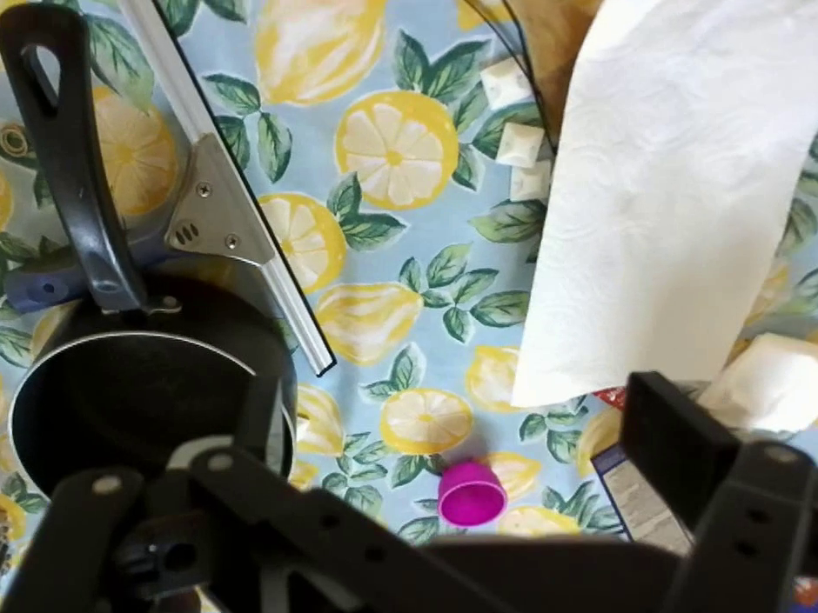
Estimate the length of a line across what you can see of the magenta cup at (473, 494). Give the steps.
Actual span ≈ 5.6 cm
Endpoints: (439, 494), (506, 494)
Apparent span = 506 - 439 = 67 px
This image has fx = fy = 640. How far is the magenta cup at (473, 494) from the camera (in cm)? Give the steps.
Depth = focal length · actual span / apparent span = 640 · 5.6 / 67 = 53.5 cm
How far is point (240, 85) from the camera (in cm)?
37.5
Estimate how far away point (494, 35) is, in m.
0.370
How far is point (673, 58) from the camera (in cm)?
37.9
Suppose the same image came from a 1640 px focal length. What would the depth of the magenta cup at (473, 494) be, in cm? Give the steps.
Depth = focal length · actual span / apparent span = 1640 · 5.6 / 67 = 137.1 cm
